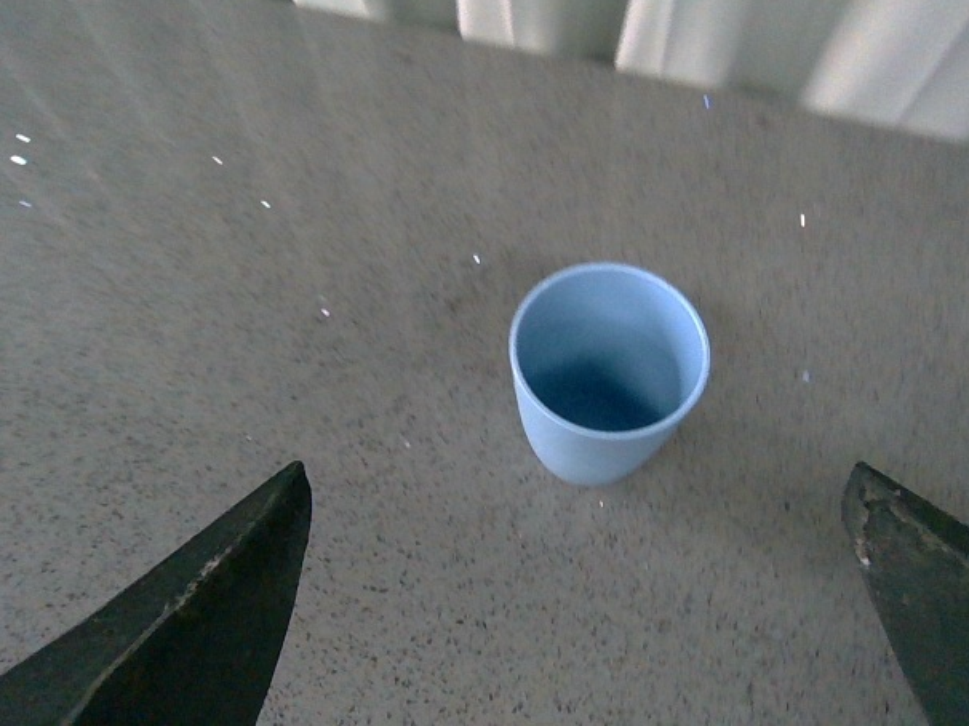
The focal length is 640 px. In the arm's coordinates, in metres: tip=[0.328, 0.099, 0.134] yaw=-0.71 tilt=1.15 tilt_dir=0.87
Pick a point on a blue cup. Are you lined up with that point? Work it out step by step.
Blue cup: pixel (610, 346)
Going straight down, the gripper lands at: (536, 694)
Offset right in the picture ≈ 0.036 m
Offset up in the picture ≈ 0.143 m
Picture right, in the arm's axes = (cos(yaw), sin(yaw)) = (cos(-0.71), sin(-0.71)) = (0.758, -0.652)
Picture up, in the arm's axes = (-sin(yaw), cos(yaw)) = (0.652, 0.758)
Move = offset right × picture right + offset up × picture up = 0.036 × (0.758, -0.652) + 0.143 × (0.652, 0.758) = (0.121, 0.085) m
Target = tip + move = (0.328, 0.099) + (0.121, 0.085) = (0.449, 0.184) m
Length of the move = √(0.121² + 0.085²) = 0.148 m
Lined up (within 0.02 m)? 0.148 ≥ 0.02, so no
